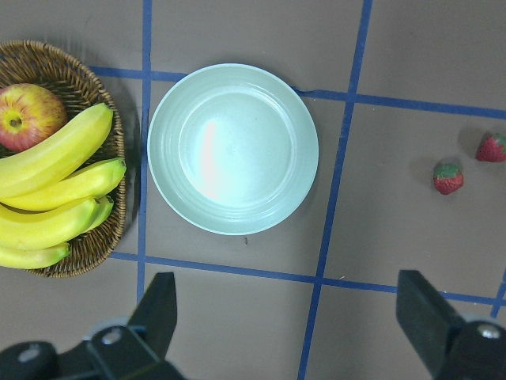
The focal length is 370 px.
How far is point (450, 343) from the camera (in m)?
0.105
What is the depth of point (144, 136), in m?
0.451
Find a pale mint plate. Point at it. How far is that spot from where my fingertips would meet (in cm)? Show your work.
Where the fingertips would meet: pixel (285, 278), depth ≈ 15.9 cm
Pale mint plate: pixel (232, 140), depth ≈ 44.1 cm
Ahead = object depth − fingertip depth = 44.1 − 15.9 = 28.2 cm
Right of the fingertips ≈ -4.3 cm
Down from the fingertips ≈ -9.6 cm
Total distance = √(ahead² + right² + down²) = √(28.2² + (-4.3)² + (-9.6)²) = 30.1 cm
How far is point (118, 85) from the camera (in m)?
0.435
